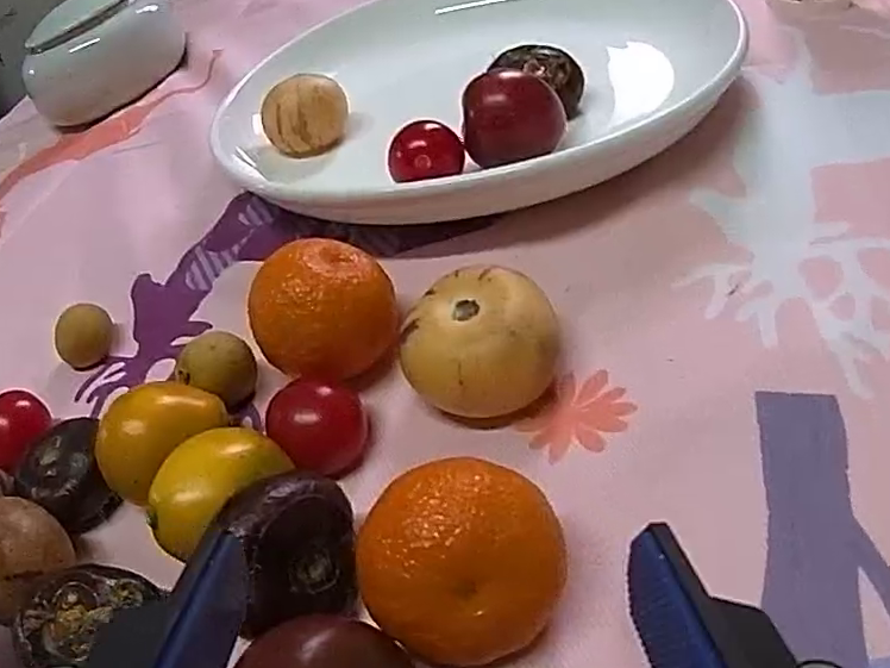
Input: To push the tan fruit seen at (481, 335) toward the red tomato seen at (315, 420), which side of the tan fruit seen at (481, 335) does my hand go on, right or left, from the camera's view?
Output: Right
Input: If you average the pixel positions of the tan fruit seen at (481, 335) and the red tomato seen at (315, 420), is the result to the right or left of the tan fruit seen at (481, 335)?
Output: Left
